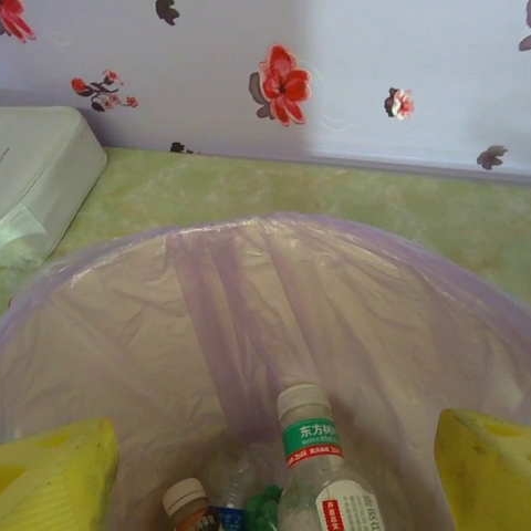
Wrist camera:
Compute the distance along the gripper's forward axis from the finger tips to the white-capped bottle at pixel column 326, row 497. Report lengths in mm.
113mm
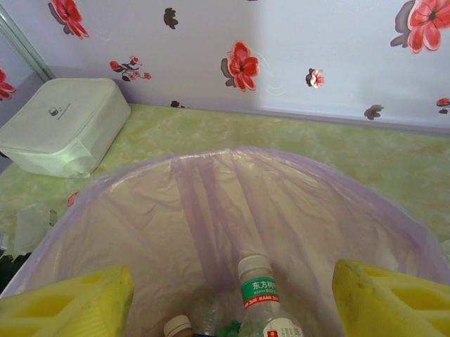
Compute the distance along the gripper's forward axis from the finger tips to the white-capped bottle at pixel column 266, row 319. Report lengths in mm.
115mm
